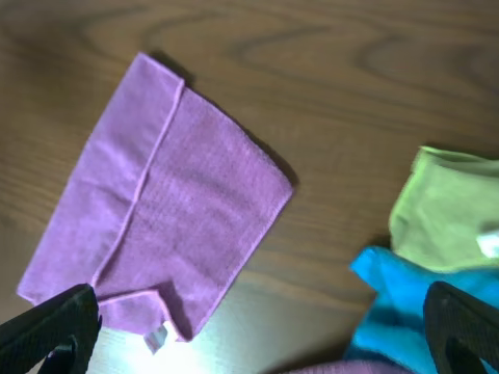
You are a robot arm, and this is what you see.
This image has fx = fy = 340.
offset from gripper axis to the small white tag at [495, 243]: 20.0 centimetres to the right, then 9.0 centimetres down
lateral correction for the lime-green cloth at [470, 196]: right
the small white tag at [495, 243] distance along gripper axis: 16.4 centimetres
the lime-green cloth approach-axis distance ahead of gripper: 18.1 centimetres
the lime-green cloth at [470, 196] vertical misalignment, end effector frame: 5.4 centimetres down
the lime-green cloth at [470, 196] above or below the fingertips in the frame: above
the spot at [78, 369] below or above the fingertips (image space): below
